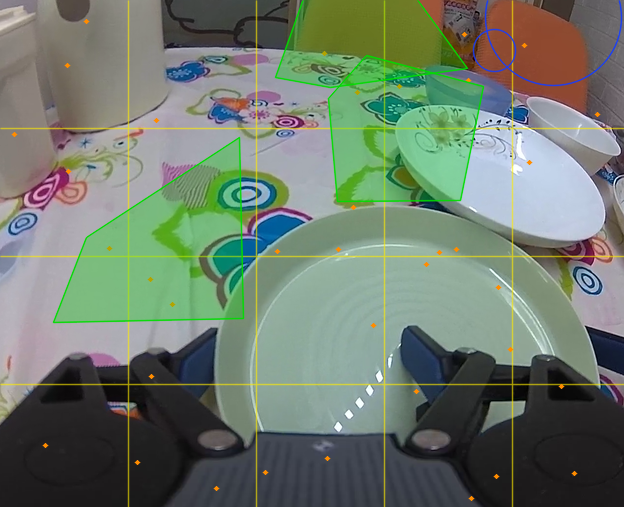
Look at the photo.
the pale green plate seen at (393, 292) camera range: 177 millimetres
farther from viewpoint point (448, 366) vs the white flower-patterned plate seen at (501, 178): the white flower-patterned plate seen at (501, 178)
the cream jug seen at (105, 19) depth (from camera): 229 millimetres
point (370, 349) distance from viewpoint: 157 millimetres
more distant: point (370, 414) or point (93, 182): point (93, 182)
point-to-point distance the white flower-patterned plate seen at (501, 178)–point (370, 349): 211 millimetres
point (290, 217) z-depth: 228 millimetres
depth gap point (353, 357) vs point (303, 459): 98 millimetres
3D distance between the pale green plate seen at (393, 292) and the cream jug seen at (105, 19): 316 millimetres
